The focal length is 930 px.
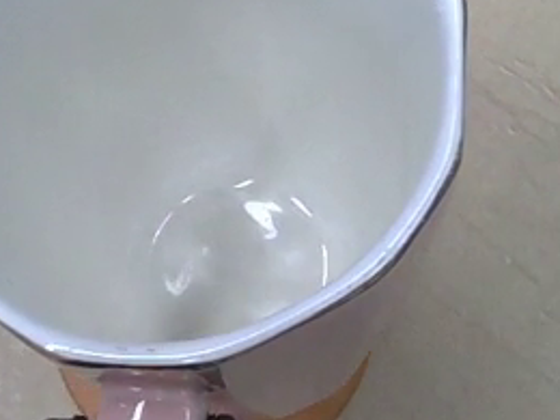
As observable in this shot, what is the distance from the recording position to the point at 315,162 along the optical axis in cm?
18.1

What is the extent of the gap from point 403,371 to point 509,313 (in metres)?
0.033

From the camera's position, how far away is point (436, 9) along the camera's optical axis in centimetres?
13.5

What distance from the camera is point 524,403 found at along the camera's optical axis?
25.0 centimetres

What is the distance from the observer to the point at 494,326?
0.838 feet

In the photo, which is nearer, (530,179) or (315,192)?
(315,192)

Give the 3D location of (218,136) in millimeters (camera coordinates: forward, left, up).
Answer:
(186, 13, 14)

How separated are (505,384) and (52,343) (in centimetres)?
16.1

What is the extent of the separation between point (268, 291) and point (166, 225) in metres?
0.026

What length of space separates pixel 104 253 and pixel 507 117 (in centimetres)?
13.6

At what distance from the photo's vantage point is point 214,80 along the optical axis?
17.7 cm

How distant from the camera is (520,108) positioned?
0.270 meters

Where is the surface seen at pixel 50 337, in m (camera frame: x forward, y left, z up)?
(0.123, 0.031, -0.017)

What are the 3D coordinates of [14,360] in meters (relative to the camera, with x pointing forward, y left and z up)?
(0.261, 0.077, -0.044)

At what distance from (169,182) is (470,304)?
0.346 feet

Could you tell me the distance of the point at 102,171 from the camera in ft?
0.584

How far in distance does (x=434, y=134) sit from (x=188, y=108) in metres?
0.063

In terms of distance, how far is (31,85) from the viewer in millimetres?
159

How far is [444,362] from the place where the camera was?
254 millimetres
